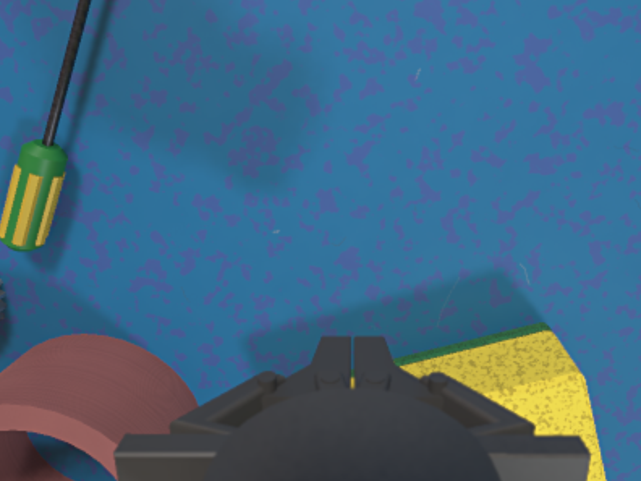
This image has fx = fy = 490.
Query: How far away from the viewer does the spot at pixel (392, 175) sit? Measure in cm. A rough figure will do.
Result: About 19 centimeters
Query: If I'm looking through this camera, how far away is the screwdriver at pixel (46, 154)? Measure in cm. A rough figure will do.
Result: About 19 centimeters
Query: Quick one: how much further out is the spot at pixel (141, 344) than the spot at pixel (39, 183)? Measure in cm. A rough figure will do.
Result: About 4 centimeters
